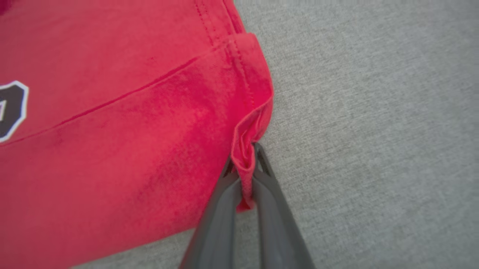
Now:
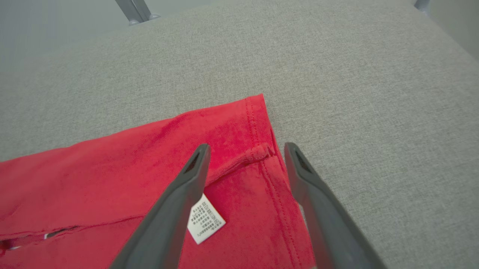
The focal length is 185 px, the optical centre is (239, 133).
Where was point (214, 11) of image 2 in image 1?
out of view
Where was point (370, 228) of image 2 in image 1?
[436, 259]
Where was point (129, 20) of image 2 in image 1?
out of view
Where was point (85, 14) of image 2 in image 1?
out of view
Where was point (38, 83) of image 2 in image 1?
out of view
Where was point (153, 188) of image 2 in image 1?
[70, 231]
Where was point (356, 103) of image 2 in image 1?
[402, 54]
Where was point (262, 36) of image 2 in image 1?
out of view
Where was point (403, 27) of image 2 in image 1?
out of view
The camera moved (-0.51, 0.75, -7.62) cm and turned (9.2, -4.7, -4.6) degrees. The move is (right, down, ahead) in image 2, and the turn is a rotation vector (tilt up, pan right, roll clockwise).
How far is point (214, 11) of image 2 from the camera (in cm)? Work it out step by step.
Same point in image 1: out of view, so can't triangulate
Depth ≈ 28.6 cm
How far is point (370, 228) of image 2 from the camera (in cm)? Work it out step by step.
Same point in image 1: (436, 259)
Lens distortion: too large to triangulate
Depth ≈ 14.0 cm
